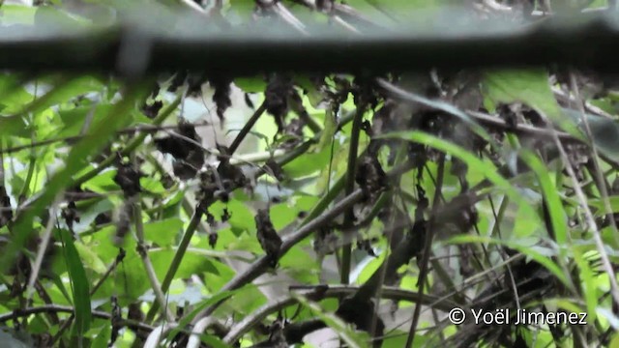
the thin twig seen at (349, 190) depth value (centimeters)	108.6
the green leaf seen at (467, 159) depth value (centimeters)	85.0
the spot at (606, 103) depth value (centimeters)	111.0
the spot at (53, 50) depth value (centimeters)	53.9
